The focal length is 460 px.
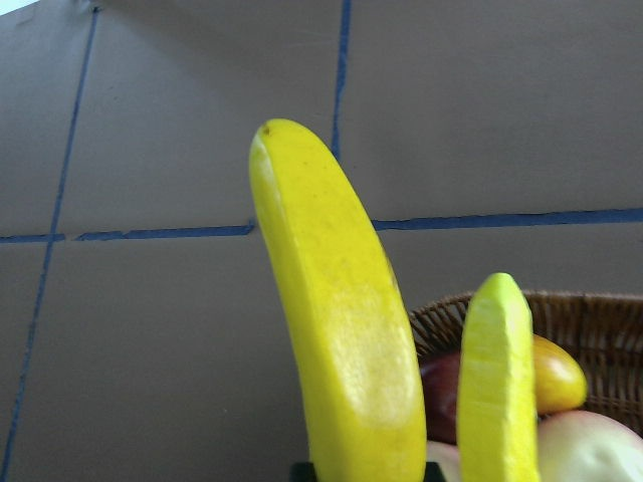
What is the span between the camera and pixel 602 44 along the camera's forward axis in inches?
14.45

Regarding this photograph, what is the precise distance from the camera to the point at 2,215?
25.96 inches

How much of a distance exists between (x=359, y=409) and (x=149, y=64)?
59.9 centimetres

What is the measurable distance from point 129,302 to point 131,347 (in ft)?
0.165

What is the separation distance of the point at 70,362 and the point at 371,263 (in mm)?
524

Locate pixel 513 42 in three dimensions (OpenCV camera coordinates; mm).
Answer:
(164, -169, 398)

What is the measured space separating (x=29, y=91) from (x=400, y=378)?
31.08 inches

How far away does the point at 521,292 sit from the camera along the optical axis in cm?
30.7

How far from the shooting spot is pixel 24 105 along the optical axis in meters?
0.700

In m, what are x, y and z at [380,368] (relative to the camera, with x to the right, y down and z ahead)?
(0.015, 0.033, 0.118)

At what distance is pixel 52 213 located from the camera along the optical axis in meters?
0.612

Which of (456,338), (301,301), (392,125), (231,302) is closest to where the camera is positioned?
(301,301)

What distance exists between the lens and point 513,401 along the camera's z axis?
24.5cm

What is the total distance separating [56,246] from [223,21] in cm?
35.1

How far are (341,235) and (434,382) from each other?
208mm

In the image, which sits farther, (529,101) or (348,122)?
(348,122)

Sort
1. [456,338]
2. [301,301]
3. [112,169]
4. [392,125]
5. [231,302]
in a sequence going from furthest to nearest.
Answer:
[112,169] → [231,302] → [392,125] → [456,338] → [301,301]

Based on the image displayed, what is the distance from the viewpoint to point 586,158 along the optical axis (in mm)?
353

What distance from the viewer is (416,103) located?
16.69 inches

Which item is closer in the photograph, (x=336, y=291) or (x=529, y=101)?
(x=336, y=291)

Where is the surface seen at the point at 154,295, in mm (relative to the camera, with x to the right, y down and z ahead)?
(-183, 61, 505)

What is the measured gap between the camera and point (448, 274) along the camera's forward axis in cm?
37.7
